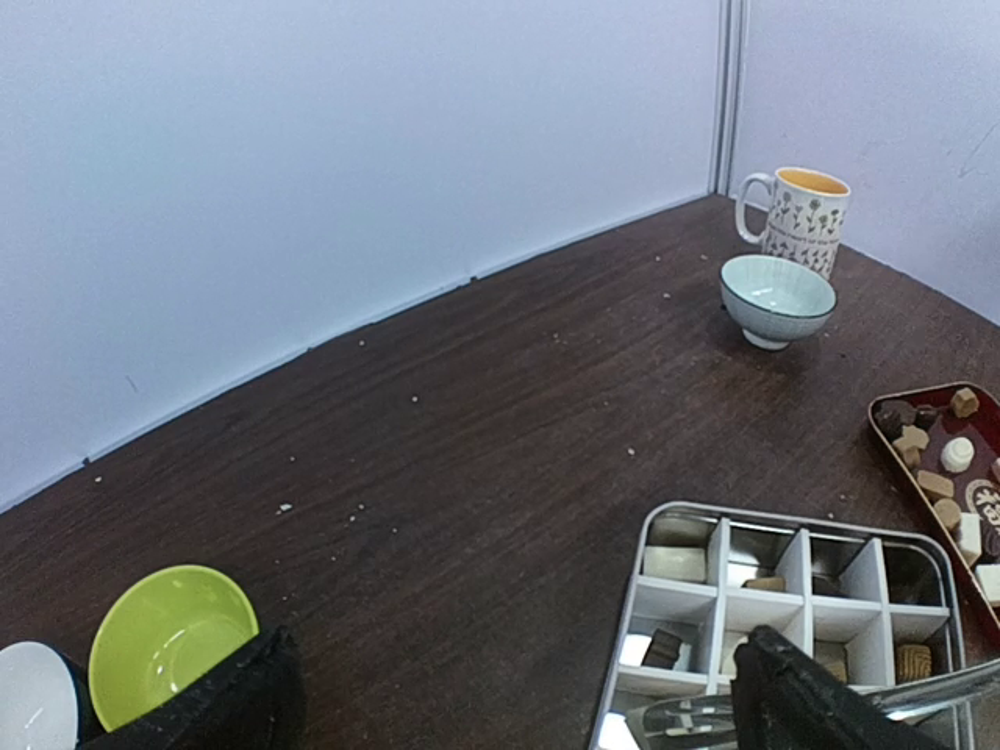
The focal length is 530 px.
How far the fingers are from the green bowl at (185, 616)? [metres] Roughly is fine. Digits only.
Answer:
0.27
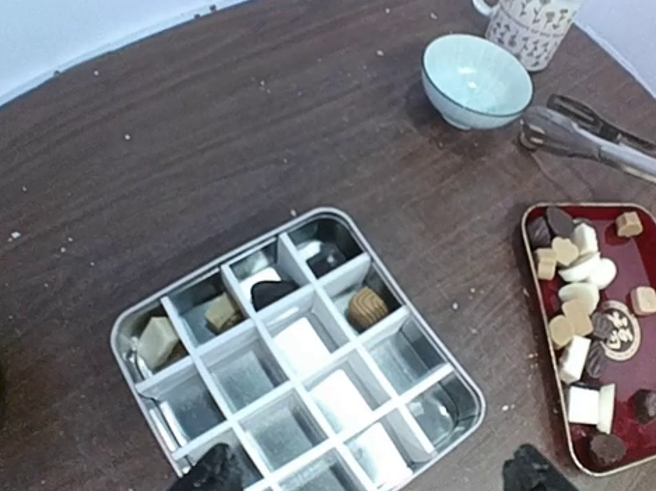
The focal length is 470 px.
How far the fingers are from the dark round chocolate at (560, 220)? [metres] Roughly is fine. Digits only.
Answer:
0.35
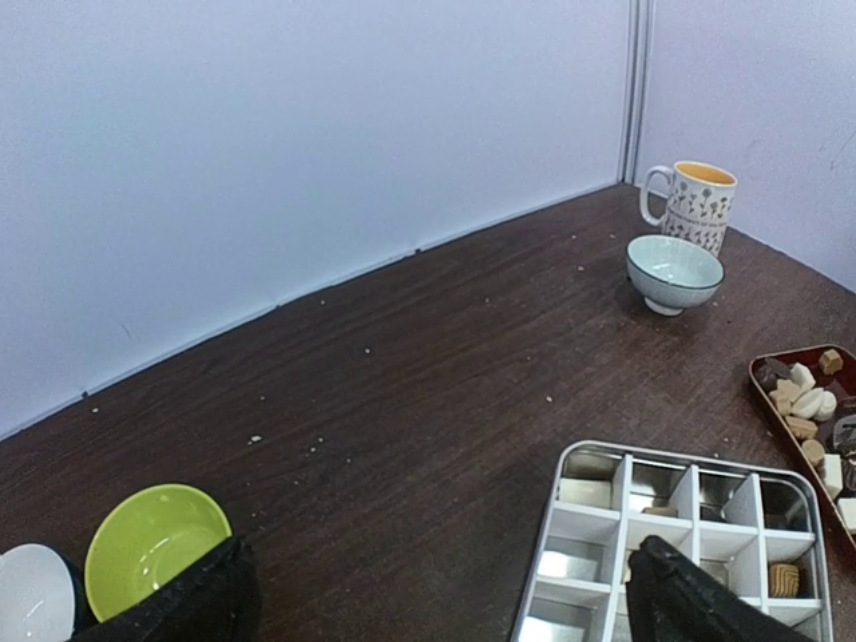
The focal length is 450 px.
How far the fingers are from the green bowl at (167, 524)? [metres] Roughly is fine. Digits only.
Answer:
0.27
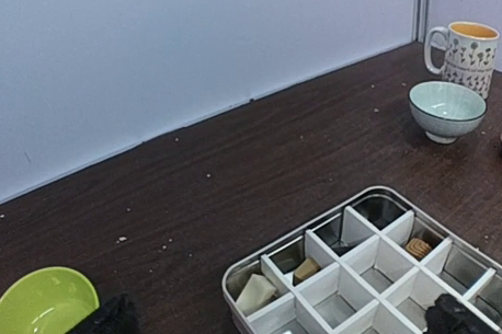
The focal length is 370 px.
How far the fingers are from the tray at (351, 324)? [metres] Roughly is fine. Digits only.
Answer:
0.17
